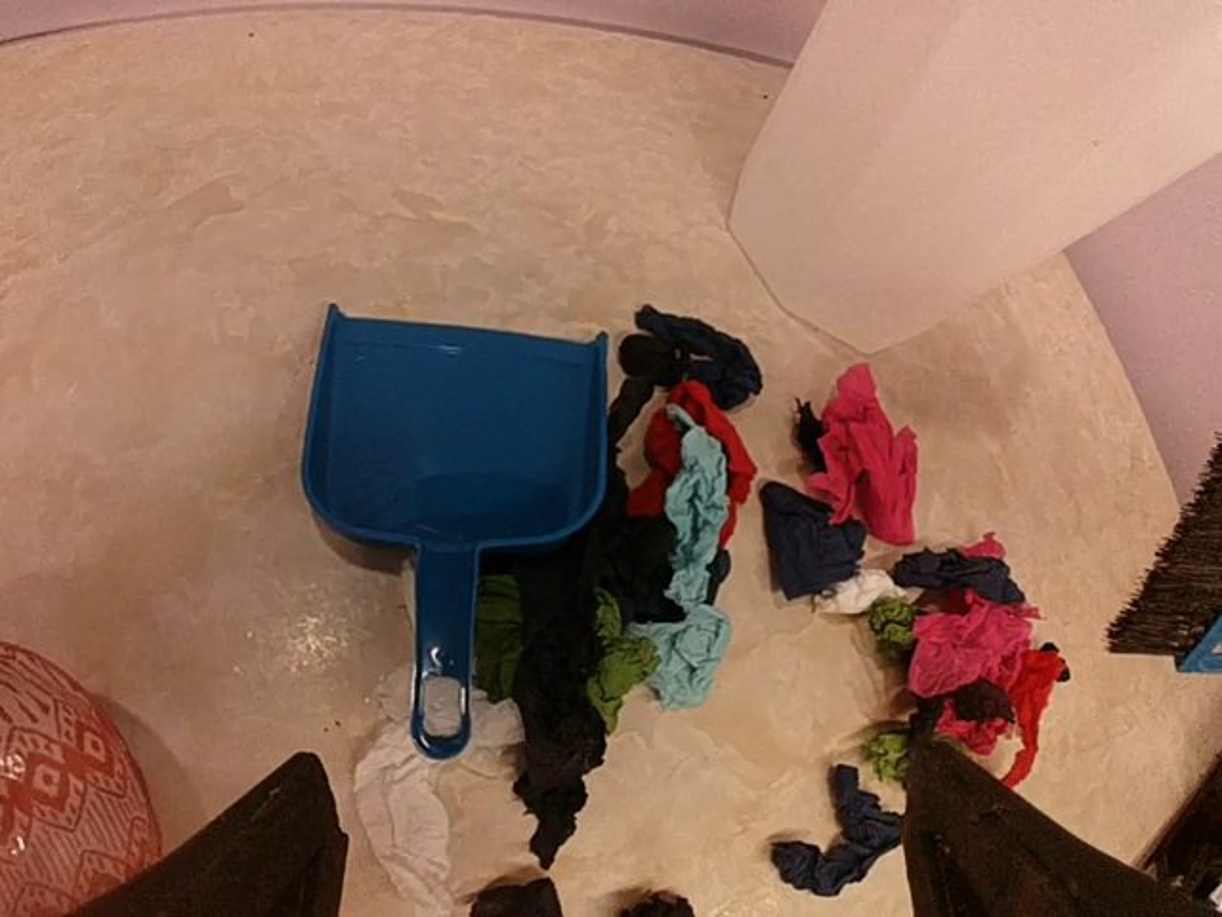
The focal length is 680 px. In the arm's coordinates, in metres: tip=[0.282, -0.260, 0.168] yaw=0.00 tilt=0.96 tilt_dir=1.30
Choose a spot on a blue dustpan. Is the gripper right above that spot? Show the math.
Blue dustpan: at (455, 440)
Where the gripper would land: (466, 775)
Offset right in the image ≈ -0.012 m
Offset up in the image ≈ 0.133 m
Image right, in the arm's axes = (cos(yaw), sin(yaw)) = (cos(0.00), sin(0.00)) = (1.000, 0.000)
Image up, in the arm's axes = (-sin(yaw), cos(yaw)) = (0.000, 1.000)
Move = offset right * image right + offset up * image up = -0.012 * (1.000, 0.000) + 0.133 * (0.000, 1.000) = (-0.012, 0.133) m
Target = tip + move = (0.282, -0.260) + (-0.012, 0.133) = (0.270, -0.127) m
Length of the move = sqrt((-0.012)^2 + 0.133^2) = 0.134 m
Lined up (within 0.02 m)? 0.134 >= 0.02, so no
